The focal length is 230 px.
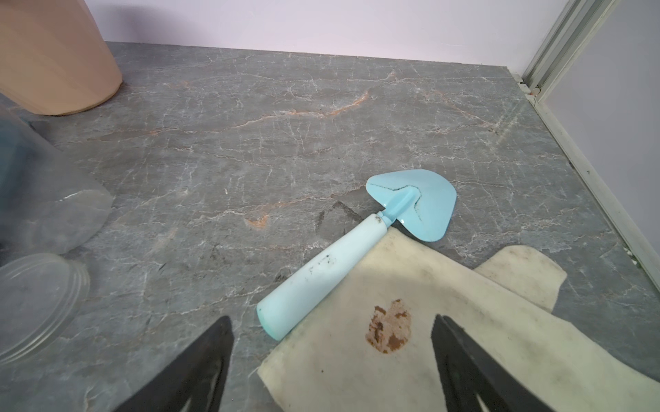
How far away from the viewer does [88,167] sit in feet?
0.79

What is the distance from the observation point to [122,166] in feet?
0.79

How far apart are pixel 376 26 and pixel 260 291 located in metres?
0.36

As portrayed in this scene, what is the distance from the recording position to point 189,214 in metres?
0.21

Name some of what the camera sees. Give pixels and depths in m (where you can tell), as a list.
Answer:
- small blue trowel (357, 250): 0.163 m
- glove (428, 320)

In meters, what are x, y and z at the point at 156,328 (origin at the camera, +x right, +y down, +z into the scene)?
(-0.118, 0.081, 0.155)

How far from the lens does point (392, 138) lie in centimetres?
26.7

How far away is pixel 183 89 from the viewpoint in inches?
12.75

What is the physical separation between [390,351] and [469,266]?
8.9 cm

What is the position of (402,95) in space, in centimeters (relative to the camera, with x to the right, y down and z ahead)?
(9.8, -13.5, 31.9)

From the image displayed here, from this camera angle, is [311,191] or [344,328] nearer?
[344,328]

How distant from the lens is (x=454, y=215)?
205 mm

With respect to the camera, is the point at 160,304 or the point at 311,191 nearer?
the point at 160,304

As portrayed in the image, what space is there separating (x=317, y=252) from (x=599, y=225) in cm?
24.7

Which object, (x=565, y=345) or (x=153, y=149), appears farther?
(x=153, y=149)

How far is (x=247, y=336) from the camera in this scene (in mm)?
154

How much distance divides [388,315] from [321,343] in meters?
0.05

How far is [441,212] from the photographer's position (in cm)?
18.4
